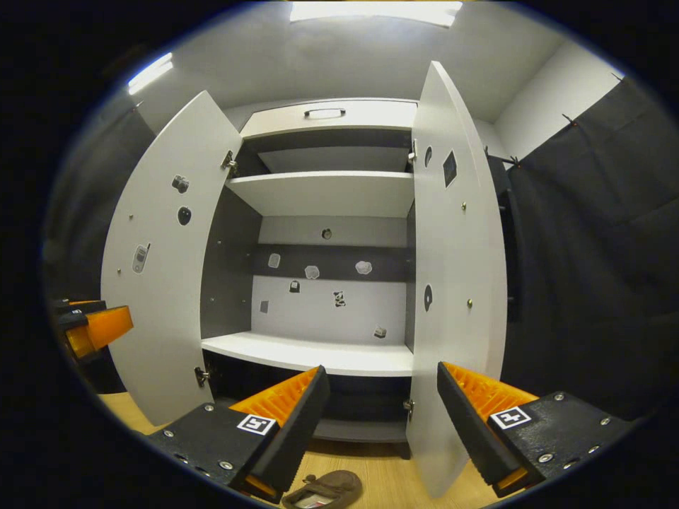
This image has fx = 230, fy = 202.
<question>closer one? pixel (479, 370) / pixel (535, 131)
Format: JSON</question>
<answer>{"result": "pixel (479, 370)"}</answer>
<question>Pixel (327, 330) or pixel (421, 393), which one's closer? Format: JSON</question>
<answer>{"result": "pixel (421, 393)"}</answer>
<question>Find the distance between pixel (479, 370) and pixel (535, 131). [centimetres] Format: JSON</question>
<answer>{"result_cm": 188.3}</answer>
